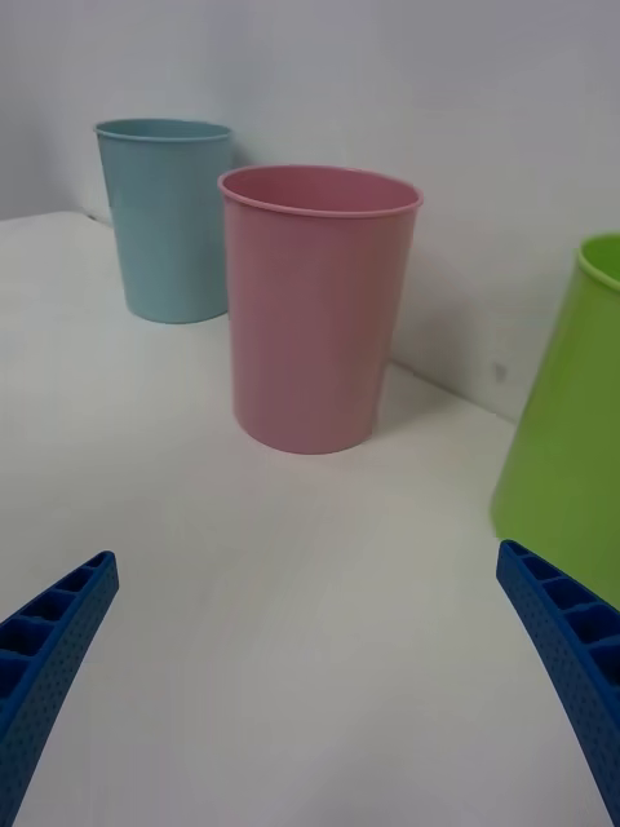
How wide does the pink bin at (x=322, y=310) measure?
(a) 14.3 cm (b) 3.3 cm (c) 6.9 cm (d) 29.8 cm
(a) 14.3 cm
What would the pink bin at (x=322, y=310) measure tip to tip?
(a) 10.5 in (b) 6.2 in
(a) 10.5 in
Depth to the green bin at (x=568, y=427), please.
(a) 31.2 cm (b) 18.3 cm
(a) 31.2 cm
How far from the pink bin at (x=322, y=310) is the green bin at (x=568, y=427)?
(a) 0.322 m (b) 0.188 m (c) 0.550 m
(b) 0.188 m
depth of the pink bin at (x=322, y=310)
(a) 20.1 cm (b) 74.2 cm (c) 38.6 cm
(c) 38.6 cm
